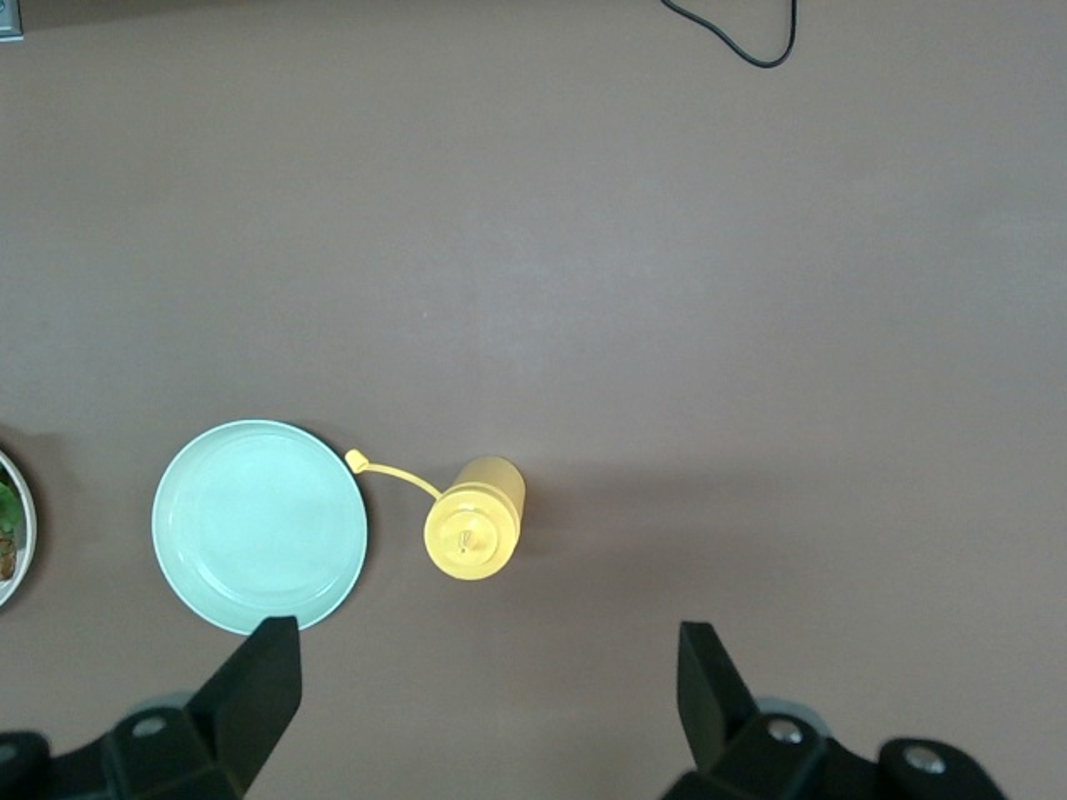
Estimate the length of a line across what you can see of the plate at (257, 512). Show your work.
True size ~ 19.6 cm
Edges: (152, 526), (365, 526)
Size in the image = 365 - 152 = 213 px
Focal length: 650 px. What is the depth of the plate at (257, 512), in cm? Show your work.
Depth = focal length * true size / size in the image = 650 * 19.6 / 213 = 59.8 cm
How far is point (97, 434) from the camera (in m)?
0.61
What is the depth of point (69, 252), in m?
0.60
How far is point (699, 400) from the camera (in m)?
0.58
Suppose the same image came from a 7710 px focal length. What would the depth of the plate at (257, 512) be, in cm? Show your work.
Depth = focal length * true size / size in the image = 7710 * 19.6 / 213 = 709.5 cm
